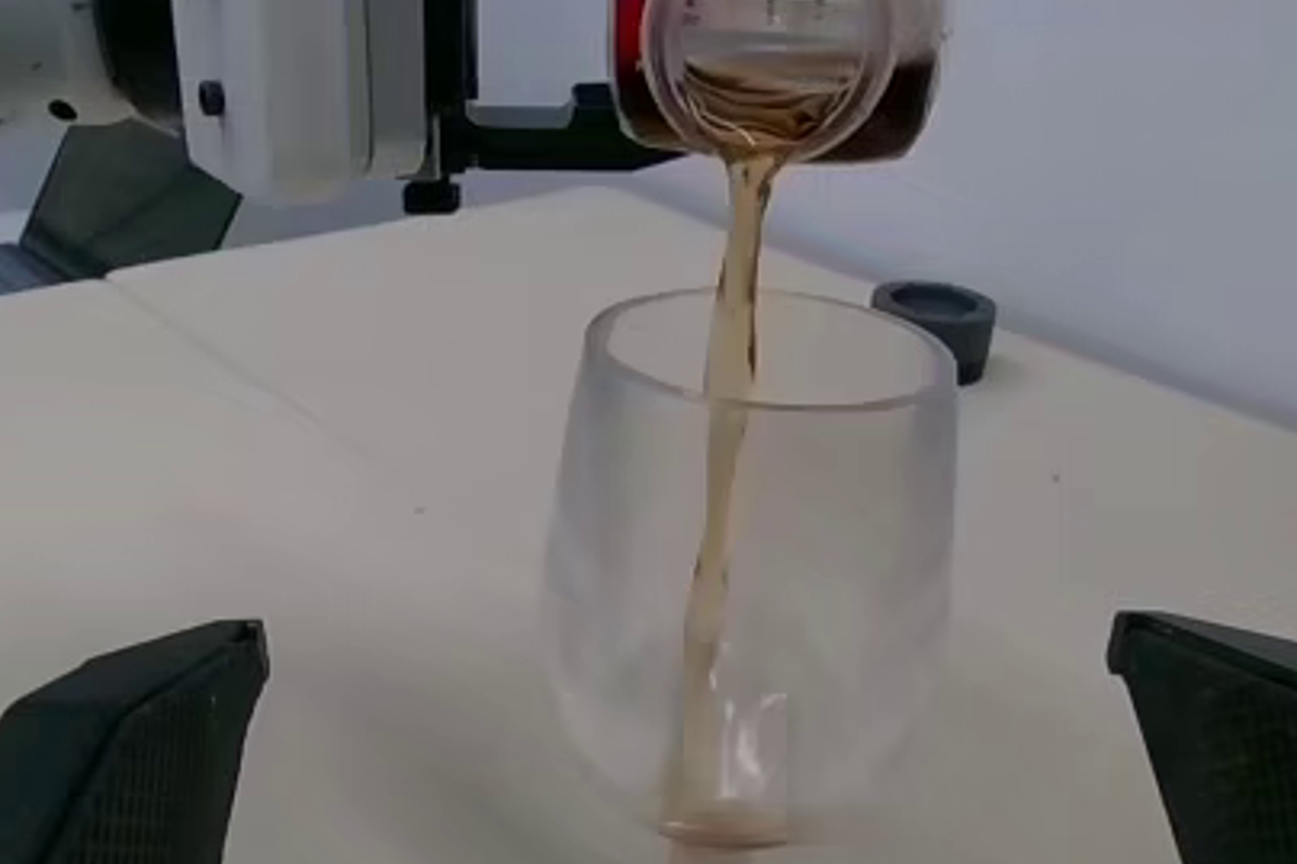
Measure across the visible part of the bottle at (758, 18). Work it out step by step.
Actual size ≈ 4.5 cm
Edges: (611, 10), (944, 29)
Size in pixels = √((944 − 611)² + (29 − 10)²) = 334 px
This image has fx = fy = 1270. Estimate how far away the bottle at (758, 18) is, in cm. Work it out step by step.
Distance from the camera = focal length × actual size / size in pixels = 1270 × 4.5 / 334 = 17.1 cm
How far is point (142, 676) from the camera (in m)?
0.08
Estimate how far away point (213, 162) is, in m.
0.22
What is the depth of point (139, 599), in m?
0.43
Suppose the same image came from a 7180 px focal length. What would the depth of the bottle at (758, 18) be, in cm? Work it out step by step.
Distance from the camera = focal length × actual size / size in pixels = 7180 × 4.5 / 334 = 96.7 cm
